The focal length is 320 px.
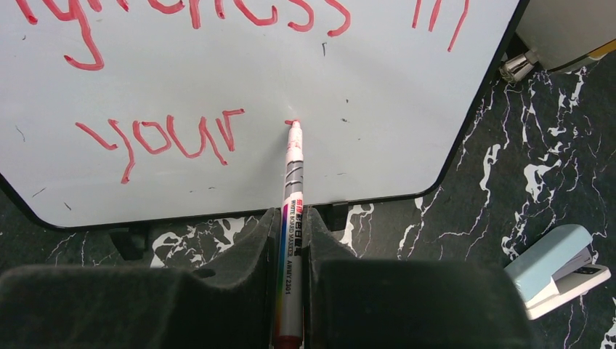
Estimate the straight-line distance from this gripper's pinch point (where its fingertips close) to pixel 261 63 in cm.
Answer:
7.9

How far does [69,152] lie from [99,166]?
0.055 ft

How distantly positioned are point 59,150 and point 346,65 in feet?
0.555

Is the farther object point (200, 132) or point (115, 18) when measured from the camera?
point (200, 132)

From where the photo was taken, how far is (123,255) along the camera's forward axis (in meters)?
0.238

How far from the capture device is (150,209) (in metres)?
0.222

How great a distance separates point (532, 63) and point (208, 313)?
14.79 inches

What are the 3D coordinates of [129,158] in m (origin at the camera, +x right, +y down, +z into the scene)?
(-0.109, -0.012, 0.191)

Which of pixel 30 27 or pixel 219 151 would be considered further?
pixel 219 151

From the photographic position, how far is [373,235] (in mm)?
282

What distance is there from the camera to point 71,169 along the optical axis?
7.43 inches

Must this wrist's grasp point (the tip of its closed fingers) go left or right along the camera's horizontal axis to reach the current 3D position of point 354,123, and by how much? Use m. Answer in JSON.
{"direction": "right", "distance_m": 0.036}

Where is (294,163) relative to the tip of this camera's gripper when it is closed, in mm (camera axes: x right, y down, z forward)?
(0, -25, 14)

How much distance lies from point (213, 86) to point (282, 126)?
0.150 ft

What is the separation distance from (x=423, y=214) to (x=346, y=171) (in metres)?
0.113

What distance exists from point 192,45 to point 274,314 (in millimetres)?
127

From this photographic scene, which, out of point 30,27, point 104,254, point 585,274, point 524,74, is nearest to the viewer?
point 30,27

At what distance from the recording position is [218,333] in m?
0.052

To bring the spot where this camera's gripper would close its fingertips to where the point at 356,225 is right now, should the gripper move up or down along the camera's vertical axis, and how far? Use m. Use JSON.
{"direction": "down", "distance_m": 0.024}

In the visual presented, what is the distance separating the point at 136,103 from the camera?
0.548 ft

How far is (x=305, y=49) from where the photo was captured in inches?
6.26

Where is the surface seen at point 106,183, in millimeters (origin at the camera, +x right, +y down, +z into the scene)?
(-130, 4, 201)

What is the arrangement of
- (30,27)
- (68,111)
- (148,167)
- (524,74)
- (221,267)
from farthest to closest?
(524,74), (148,167), (68,111), (30,27), (221,267)

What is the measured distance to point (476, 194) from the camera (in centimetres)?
30.6

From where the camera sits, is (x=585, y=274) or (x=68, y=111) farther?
(x=585, y=274)

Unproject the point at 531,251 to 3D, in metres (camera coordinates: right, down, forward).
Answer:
(0.211, 0.070, 0.295)

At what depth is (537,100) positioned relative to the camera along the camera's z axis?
0.336m
